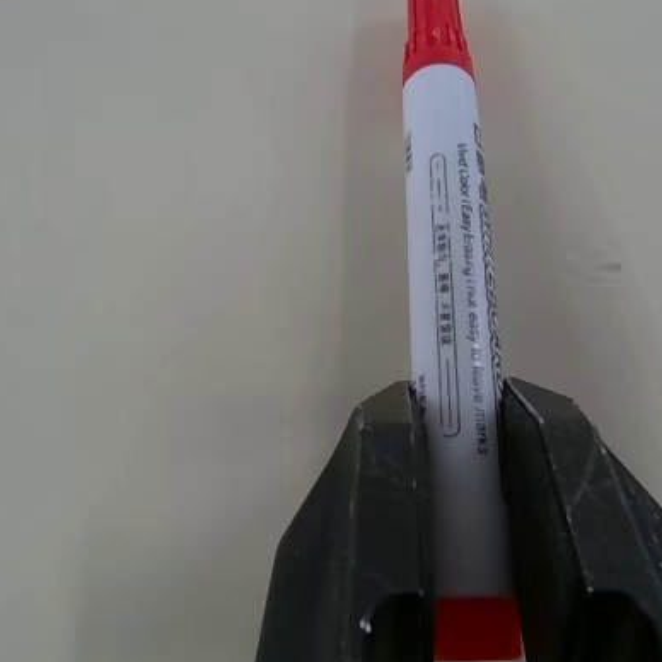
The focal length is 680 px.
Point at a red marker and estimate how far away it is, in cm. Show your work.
Pixel: (458, 318)
Edges: (410, 313), (495, 307)
Size in the image = sqrt((495 - 410)**2 + (313 - 307)**2) = 85 px
True size ~ 1.2 cm
Depth = focal length * true size / size in the image = 680 * 1.2 / 85 = 9.6 cm
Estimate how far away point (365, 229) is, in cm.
11.9
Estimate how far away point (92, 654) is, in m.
0.096
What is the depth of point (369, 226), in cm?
11.9
